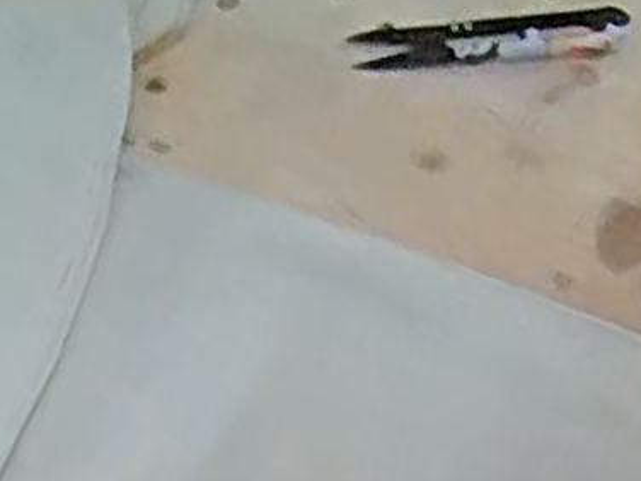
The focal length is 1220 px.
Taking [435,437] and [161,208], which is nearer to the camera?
[435,437]

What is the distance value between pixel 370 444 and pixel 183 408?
53 millimetres

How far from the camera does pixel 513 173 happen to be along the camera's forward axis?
41.2 cm

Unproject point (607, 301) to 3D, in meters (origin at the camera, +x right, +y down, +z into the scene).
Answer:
(0.090, 0.019, 0.380)

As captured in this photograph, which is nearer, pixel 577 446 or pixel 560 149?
pixel 577 446

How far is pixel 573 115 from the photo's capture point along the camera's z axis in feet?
1.413

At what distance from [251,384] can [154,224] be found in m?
0.065

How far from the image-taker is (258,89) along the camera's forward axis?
1.399ft

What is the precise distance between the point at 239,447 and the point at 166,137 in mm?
128

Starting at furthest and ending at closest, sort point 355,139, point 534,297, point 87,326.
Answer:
point 355,139, point 534,297, point 87,326

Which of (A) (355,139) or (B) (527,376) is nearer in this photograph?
(B) (527,376)

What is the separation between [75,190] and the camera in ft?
1.227

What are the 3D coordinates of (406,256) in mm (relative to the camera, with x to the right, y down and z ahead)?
(27, 5, 387)

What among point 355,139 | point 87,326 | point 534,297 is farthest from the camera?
point 355,139

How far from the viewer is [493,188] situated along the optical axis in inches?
16.11

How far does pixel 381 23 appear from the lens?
0.457 metres

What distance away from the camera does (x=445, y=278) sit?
1.250 feet

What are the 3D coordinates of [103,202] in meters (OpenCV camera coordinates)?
(-0.066, -0.012, 0.375)

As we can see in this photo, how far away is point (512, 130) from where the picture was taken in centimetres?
42.3

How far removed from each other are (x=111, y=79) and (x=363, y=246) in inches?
3.98

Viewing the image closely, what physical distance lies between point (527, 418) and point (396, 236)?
0.077m

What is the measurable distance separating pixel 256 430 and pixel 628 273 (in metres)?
0.135

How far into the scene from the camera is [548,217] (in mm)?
399
